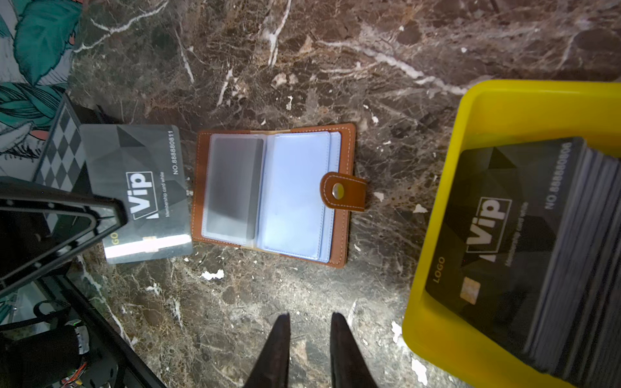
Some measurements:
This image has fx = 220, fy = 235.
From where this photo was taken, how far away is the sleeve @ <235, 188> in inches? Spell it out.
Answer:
eight inches
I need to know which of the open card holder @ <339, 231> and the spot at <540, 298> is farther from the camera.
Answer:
the open card holder @ <339, 231>
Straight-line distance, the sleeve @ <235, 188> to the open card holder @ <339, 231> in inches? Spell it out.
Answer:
four inches
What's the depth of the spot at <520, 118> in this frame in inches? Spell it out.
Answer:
four inches
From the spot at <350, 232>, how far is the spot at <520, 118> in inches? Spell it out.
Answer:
four inches
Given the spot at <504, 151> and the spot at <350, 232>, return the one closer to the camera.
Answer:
the spot at <504, 151>
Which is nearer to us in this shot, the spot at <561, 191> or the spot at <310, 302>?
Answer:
the spot at <561, 191>
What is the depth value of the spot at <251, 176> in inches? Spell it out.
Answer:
eight inches
